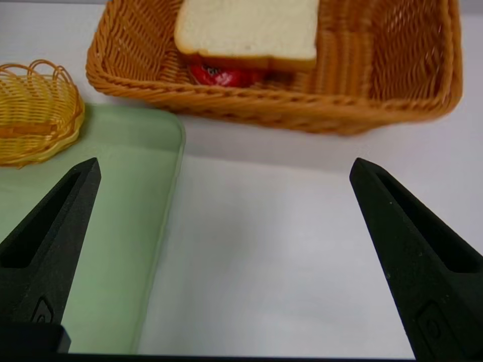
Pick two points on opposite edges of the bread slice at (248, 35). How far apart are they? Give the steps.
Physical size ≈ 13.1 cm
Edges: (174, 35), (316, 35)
Apparent size = 316 - 174 = 142 px
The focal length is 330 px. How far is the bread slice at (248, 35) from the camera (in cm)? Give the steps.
Distance = focal length · physical size / apparent size = 330 · 13.1 / 142 = 30.4 cm
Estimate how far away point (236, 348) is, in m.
0.261
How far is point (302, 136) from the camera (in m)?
0.325
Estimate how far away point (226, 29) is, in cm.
30.7
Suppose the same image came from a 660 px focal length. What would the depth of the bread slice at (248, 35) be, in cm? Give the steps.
Distance = focal length · physical size / apparent size = 660 · 13.1 / 142 = 60.9 cm
